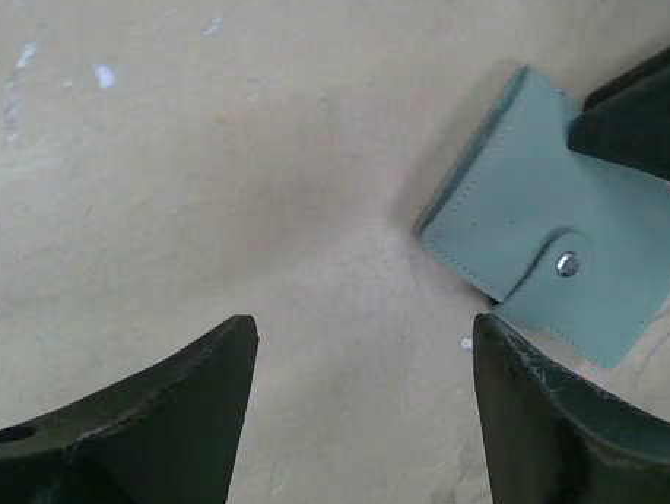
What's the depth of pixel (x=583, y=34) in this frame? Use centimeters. I'd say 21 centimeters.
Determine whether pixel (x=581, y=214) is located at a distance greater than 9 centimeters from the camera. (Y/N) Y
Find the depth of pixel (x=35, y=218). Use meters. Maybe 0.19 meters.
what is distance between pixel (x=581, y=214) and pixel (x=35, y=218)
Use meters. I'd say 0.19 meters.
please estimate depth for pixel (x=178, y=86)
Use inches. The camera is 7 inches from pixel (x=178, y=86).
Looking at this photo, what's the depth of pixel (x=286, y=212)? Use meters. Somewhere near 0.20 meters.
